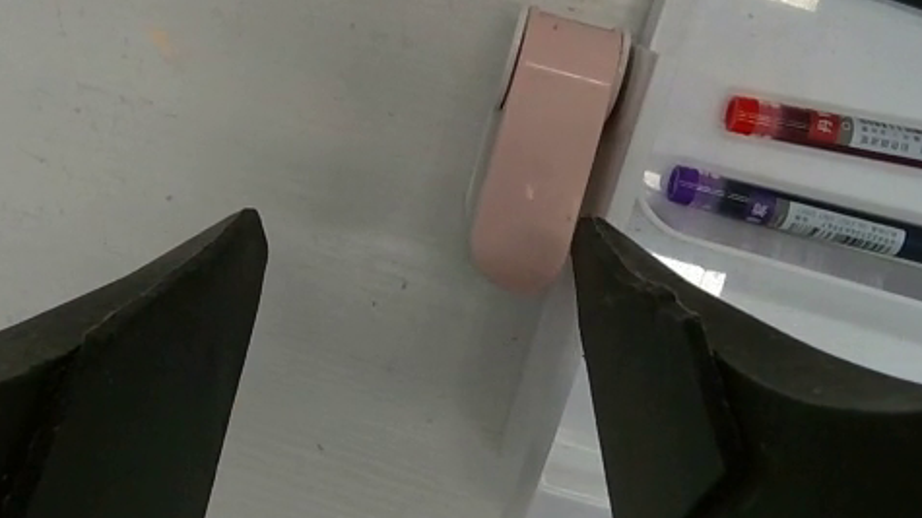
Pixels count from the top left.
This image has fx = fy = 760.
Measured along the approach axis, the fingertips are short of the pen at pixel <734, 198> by 1.2in.
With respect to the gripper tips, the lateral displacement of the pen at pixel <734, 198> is 3.1in right.
